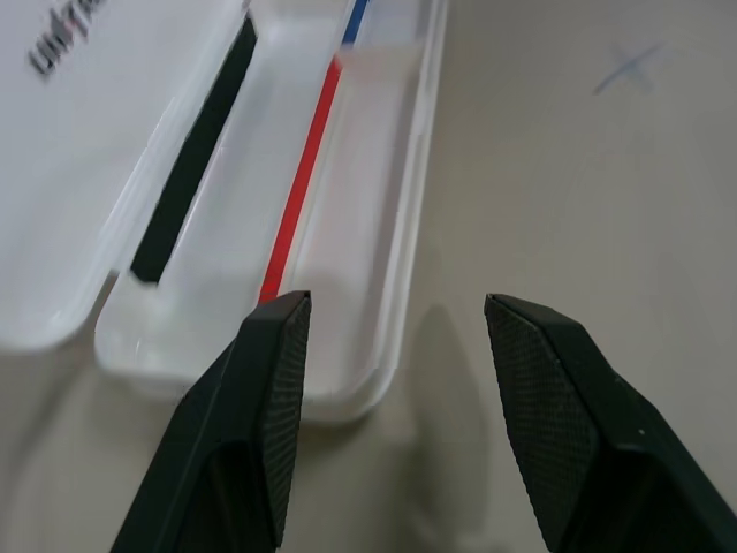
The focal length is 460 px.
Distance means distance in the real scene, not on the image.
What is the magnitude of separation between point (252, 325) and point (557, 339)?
5.0cm

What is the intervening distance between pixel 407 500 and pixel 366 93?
14.8 cm

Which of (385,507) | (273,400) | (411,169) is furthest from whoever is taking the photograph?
(411,169)

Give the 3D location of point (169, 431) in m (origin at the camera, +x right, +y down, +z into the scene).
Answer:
(-0.027, 0.021, 0.062)

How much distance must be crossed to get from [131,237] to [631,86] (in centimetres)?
18.1

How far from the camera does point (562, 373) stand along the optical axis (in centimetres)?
6.7

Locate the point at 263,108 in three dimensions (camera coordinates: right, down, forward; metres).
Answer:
(-0.043, -0.070, 0.186)

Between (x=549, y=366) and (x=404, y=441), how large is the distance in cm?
5.6

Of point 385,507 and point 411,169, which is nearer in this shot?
point 385,507

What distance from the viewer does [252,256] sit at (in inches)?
6.14

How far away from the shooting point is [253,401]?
0.063m

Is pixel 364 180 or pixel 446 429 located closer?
pixel 446 429

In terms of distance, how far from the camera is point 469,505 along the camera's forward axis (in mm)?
106

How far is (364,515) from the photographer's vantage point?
10.9 cm

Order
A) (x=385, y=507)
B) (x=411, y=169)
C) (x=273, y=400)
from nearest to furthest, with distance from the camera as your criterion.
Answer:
(x=273, y=400), (x=385, y=507), (x=411, y=169)

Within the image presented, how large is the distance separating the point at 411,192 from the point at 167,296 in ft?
0.288

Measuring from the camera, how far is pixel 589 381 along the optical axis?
0.213 feet

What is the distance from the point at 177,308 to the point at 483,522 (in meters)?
0.111

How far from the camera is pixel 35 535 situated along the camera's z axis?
124 millimetres

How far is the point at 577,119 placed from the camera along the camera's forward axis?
161 mm

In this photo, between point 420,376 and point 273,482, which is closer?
point 273,482

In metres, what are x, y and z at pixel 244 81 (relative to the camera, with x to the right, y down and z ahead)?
(-0.054, -0.086, 0.197)

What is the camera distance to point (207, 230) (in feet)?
0.533
